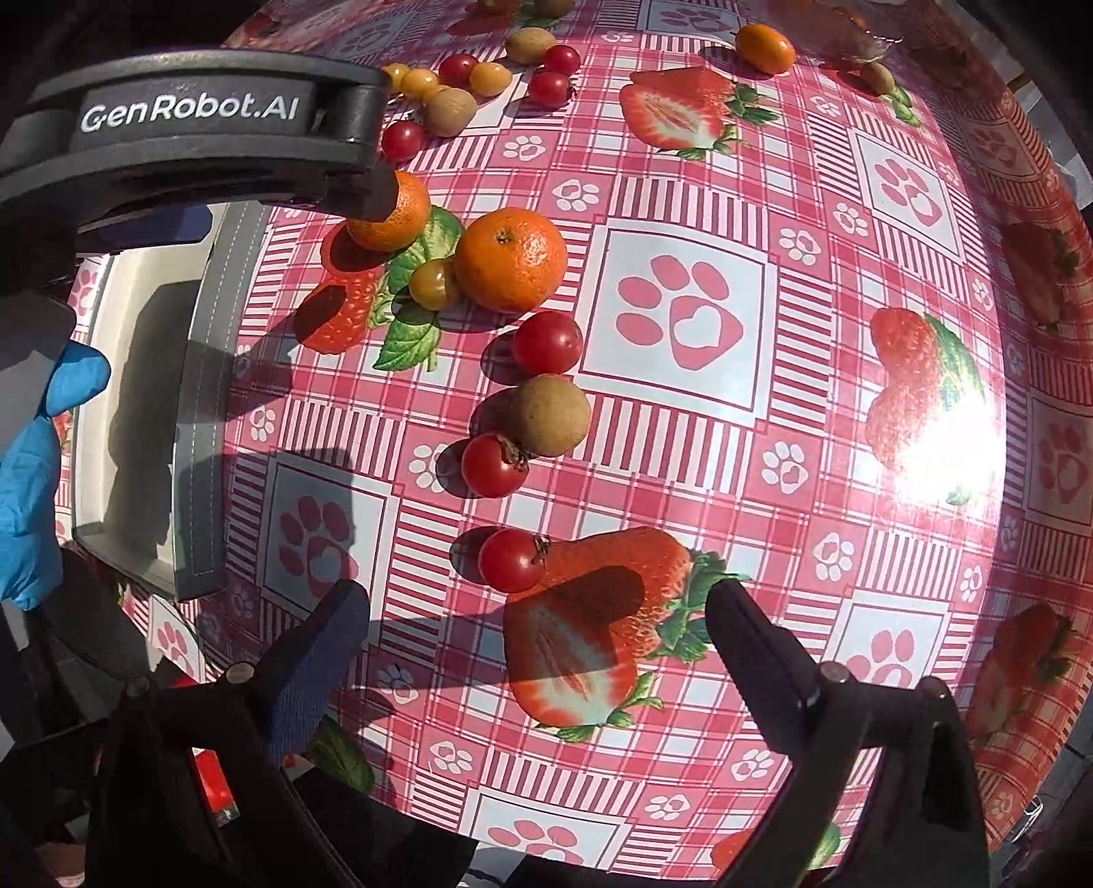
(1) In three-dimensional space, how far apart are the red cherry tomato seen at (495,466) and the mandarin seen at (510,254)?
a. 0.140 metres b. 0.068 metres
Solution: b.
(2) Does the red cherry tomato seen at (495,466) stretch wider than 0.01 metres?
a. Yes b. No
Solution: a.
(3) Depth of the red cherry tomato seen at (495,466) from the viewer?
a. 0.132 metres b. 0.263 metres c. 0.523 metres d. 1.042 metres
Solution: a.
